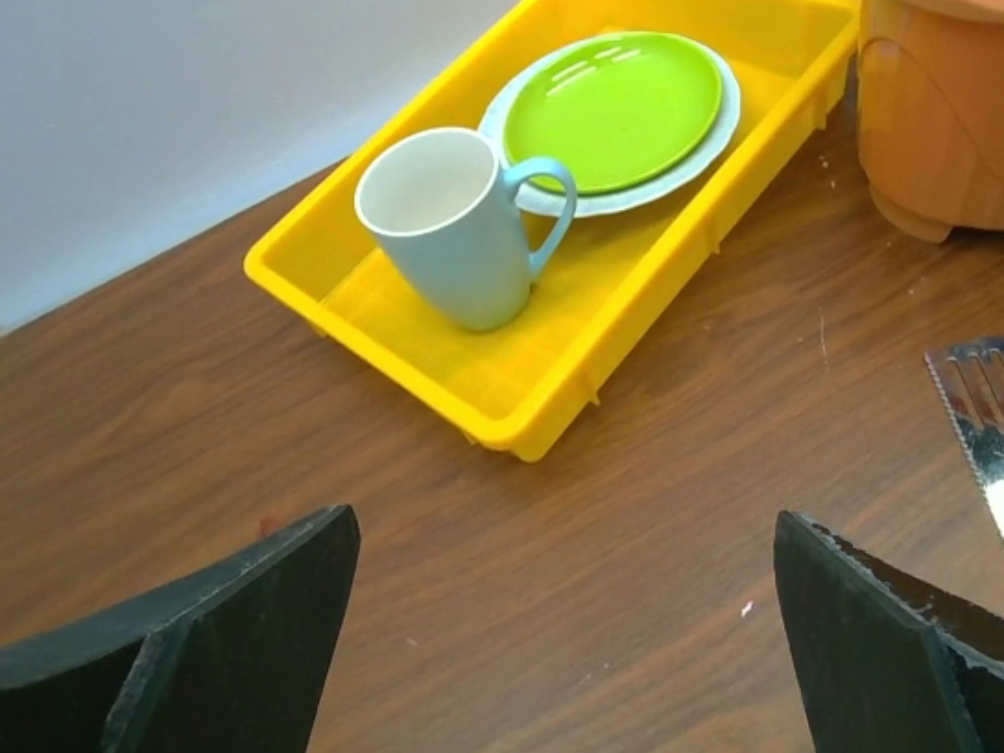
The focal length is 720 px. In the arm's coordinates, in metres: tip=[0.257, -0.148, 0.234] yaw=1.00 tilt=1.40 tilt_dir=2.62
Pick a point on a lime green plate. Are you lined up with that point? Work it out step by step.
Lime green plate: at (615, 107)
Where the gripper would land if it went straight down: (690, 705)
Error right in the image ≈ -0.019 m
Error up in the image ≈ 0.370 m
Image right, in the arm's axes = (cos(yaw), sin(yaw)) = (cos(1.00), sin(1.00)) = (0.540, 0.841)
Image up, in the arm's axes = (-sin(yaw), cos(yaw)) = (-0.841, 0.540)
Move = error right × image right + error up × image up = -0.019 × (0.540, 0.841) + 0.370 × (-0.841, 0.540) = (-0.321, 0.184) m
Target = tip + move = (0.257, -0.148) + (-0.321, 0.184) = (-0.064, 0.036) m
Distance to move = √((-0.321)² + 0.184²) = 0.370 m
Lined up (within 0.02 m)? 0.370 ≥ 0.02, so no
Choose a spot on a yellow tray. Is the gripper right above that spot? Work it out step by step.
Yellow tray: at (554, 403)
Where the gripper would land if it went straight down: (690, 705)
Error right in the image ≈ -0.056 m
Error up in the image ≈ 0.142 m
Image right, in the arm's axes = (cos(yaw), sin(yaw)) = (cos(1.00), sin(1.00)) = (0.540, 0.841)
Image up, in the arm's axes = (-sin(yaw), cos(yaw)) = (-0.841, 0.540)
Move = error right × image right + error up × image up = -0.056 × (0.540, 0.841) + 0.142 × (-0.841, 0.540) = (-0.150, 0.030) m
Target = tip + move = (0.257, -0.148) + (-0.150, 0.030) = (0.107, -0.118) m
Distance to move = √((-0.150)² + 0.030²) = 0.153 m
Lined up (within 0.02 m)? 0.153 ≥ 0.02, so no
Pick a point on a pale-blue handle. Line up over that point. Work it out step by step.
Pale-blue handle: at (567, 207)
Where the gripper would land if it went straight down: (690, 705)
Error right in the image ≈ -0.045 m
Error up in the image ≈ 0.259 m
Image right, in the arm's axes = (cos(yaw), sin(yaw)) = (cos(1.00), sin(1.00)) = (0.540, 0.841)
Image up, in the arm's axes = (-sin(yaw), cos(yaw)) = (-0.841, 0.540)
Move = error right × image right + error up × image up = -0.045 × (0.540, 0.841) + 0.259 × (-0.841, 0.540) = (-0.242, 0.102) m
Target = tip + move = (0.257, -0.148) + (-0.242, 0.102) = (0.015, -0.046) m
Distance to move = √((-0.242)² + 0.102²) = 0.263 m
Already lined up (within 0.02 m)? 0.263 ≥ 0.02, so no
